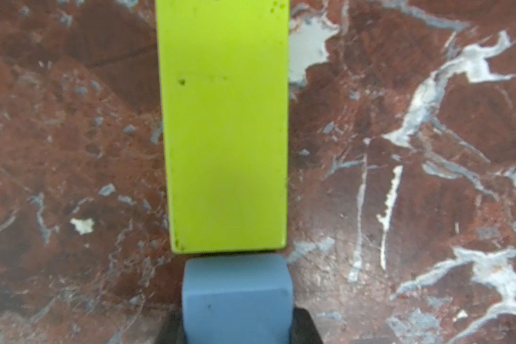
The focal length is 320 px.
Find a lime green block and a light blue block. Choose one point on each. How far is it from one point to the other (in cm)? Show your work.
Lime green block: at (221, 23), depth ≈ 7.1 cm
Light blue block: at (237, 290), depth ≈ 8.0 cm
Difference in the image plane ≈ 6.0 cm
Depth difference = 8.0 - 7.1 = 0.9 cm
Straight-line distance = sqrt(difference in the image plane^2 + depth difference^2) = sqrt(6.0^2 + 0.9^2) = 6.1 cm
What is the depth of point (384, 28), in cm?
8.8
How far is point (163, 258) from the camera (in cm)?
9.7
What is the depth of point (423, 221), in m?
0.100
